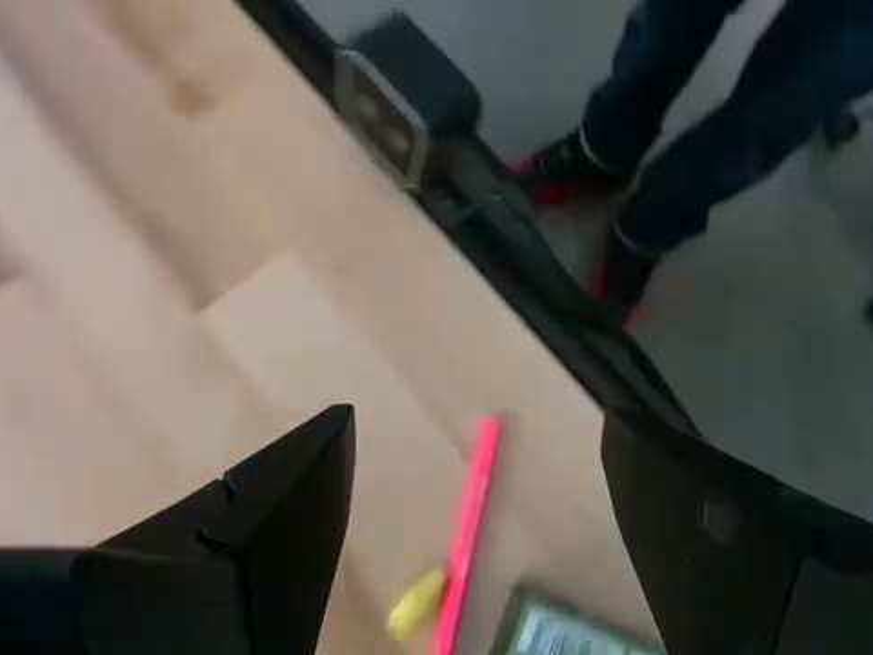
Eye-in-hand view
1. Which way and how far, on each of its three axes, should the hand travel to reach the yellow stick at column 417, row 601?
Go 0.02 meters to the left, 0.10 meters down and 0.07 meters forward.
2. How far up or down in the gripper frame must the TCP shift to be aligned with the pink stick at column 470, row 524?
Shift 0.08 meters down to line up.
3. Is the gripper going to be short of the pink stick at column 470, row 524 even after moving 0.054 meters in the direction it points? Write 1 for yes and 0 for no.
1
